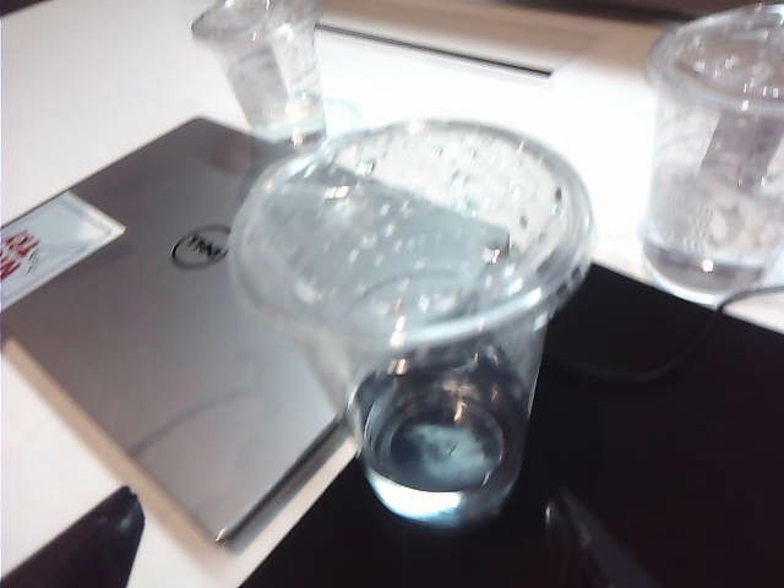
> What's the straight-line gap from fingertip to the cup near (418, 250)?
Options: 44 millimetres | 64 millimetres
64 millimetres
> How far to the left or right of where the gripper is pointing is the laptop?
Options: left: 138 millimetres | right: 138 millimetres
left: 138 millimetres
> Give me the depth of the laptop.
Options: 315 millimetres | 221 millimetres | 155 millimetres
315 millimetres
